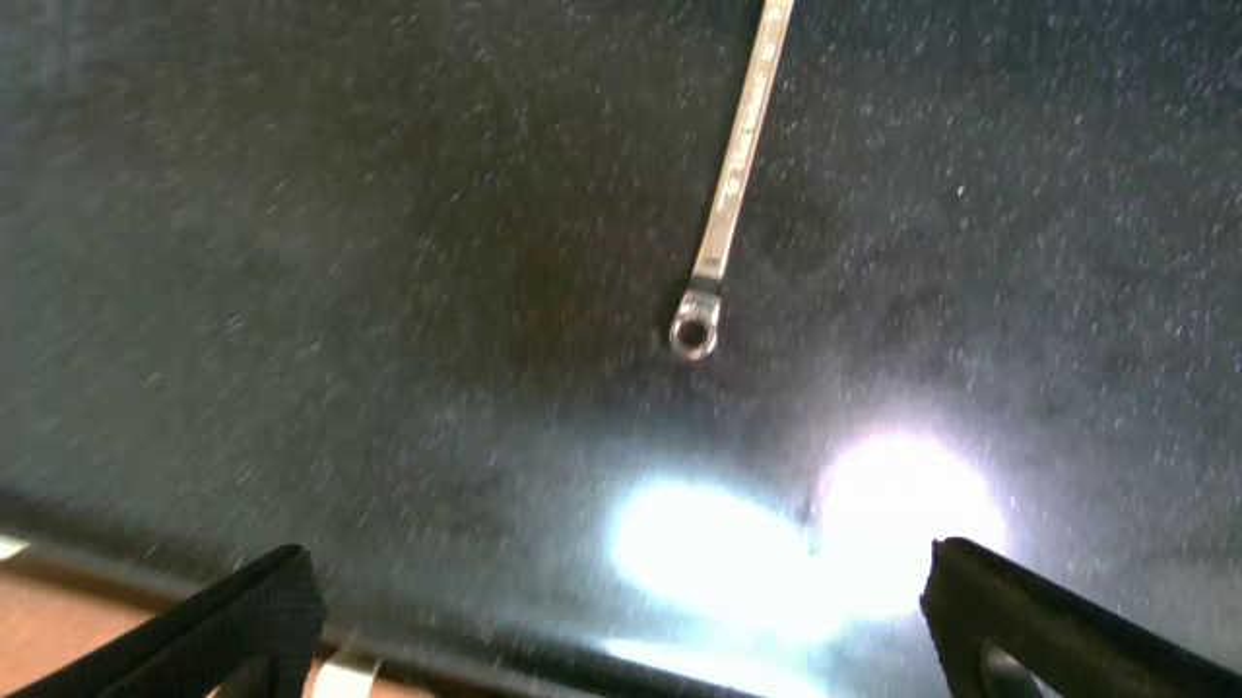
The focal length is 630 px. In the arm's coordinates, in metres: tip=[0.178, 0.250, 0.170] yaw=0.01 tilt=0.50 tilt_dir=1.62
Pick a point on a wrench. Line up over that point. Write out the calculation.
Wrench: pixel (734, 185)
Spot straight below the gripper: (642, 448)
Offset right in the picture: about 0.036 m
Offset up in the picture: about 0.110 m
Picture right, in the arm's axes = (cos(yaw), sin(yaw)) = (cos(0.01), sin(0.01)) = (1.000, 0.010)
Picture up, in the arm's axes = (-sin(yaw), cos(yaw)) = (-0.010, 1.000)
Move = offset right * picture right + offset up * picture up = 0.036 * (1.000, 0.010) + 0.110 * (-0.010, 1.000) = (0.035, 0.110) m
Target = tip + move = (0.178, 0.250) + (0.035, 0.110) = (0.213, 0.360) m
Distance to move = sqrt(0.035^2 + 0.110^2) = 0.115 m
Lined up before moving (within 0.02 m)? 0.115 >= 0.02, so no
